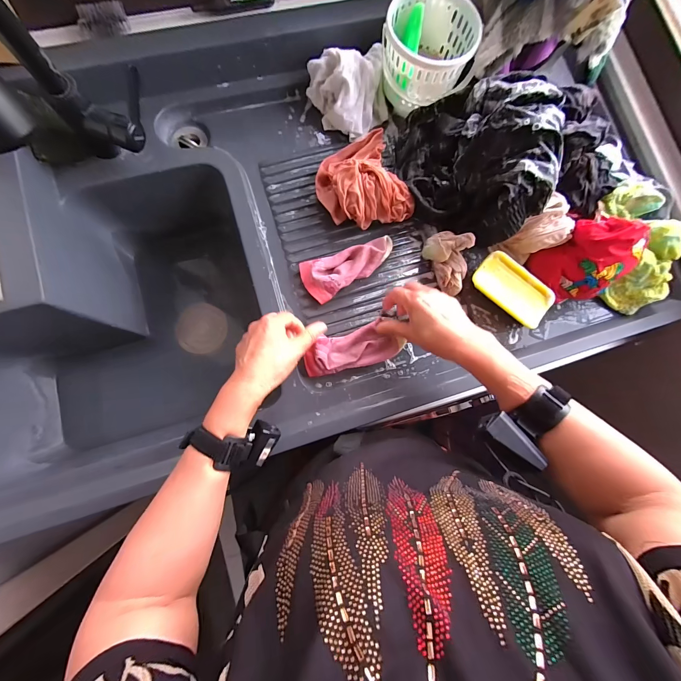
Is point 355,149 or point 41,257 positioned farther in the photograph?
point 355,149

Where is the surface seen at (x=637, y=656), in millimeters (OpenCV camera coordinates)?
(146, 155, 152)

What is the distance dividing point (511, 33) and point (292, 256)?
42.4 cm

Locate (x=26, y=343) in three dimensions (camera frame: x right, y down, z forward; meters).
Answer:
(-0.516, 0.004, 0.509)

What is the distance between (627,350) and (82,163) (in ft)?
4.385

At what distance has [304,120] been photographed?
0.526 m

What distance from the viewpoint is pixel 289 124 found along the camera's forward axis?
0.528 metres

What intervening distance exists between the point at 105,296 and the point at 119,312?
33 mm

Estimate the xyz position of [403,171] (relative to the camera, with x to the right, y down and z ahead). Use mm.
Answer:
(101, -274, 502)

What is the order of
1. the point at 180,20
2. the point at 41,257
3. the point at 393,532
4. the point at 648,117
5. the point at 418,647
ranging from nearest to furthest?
the point at 418,647
the point at 393,532
the point at 41,257
the point at 180,20
the point at 648,117

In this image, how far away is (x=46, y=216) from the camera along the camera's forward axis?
16.56 inches

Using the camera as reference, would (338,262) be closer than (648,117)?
Yes

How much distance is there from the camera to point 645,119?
1.722 feet

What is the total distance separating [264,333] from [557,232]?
433 mm

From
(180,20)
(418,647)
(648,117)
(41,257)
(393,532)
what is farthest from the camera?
(648,117)

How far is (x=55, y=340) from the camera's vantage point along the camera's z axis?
55.2 centimetres

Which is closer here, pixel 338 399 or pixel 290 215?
pixel 338 399

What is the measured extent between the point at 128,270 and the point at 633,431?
1232 millimetres

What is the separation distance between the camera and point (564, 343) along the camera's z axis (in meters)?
0.496

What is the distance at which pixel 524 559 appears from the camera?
0.197 metres

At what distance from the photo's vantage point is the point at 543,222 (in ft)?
1.446

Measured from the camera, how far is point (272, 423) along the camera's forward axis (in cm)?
42.2

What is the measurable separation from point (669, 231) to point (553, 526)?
503 mm
